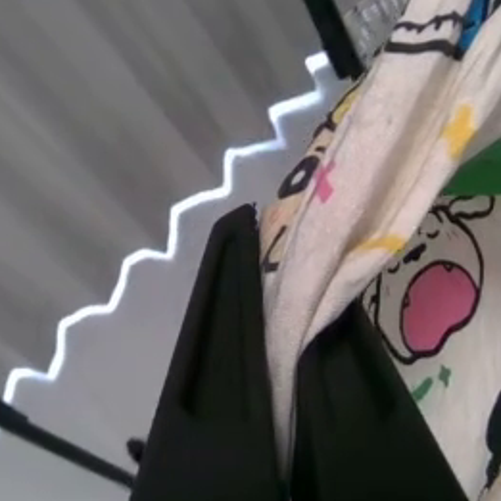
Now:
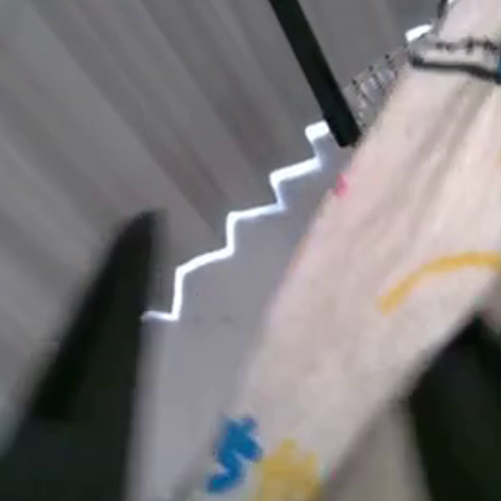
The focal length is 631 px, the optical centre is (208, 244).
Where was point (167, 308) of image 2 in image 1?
[162, 247]
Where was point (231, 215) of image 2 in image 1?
[228, 153]
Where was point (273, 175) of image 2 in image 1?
[272, 109]
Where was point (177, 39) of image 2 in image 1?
out of view
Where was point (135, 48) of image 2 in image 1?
out of view
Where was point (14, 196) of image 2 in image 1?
[0, 131]
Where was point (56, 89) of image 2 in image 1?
[41, 16]
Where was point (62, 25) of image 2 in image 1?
out of view
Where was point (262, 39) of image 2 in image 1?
out of view
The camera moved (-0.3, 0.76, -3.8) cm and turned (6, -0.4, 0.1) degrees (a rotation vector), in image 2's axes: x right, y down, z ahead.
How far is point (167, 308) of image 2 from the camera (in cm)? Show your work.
Match in image 1: (162, 247)
Lens distortion: small
Corrected for the turn = (162, 247) rotated by (-6, 0.4, -0.1) degrees = (166, 313)
Shift in y = 313 - 308 = 5 px, too small to triangulate
Estimated depth ≈ 158.5 cm
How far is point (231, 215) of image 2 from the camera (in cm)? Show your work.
Match in image 1: (228, 153)
Lens distortion: small
Corrected for the turn = (228, 153) rotated by (-6, 0.4, -0.1) degrees = (232, 220)
Shift in y = 220 - 215 = 5 px, too small to triangulate
Estimated depth ≈ 167.3 cm
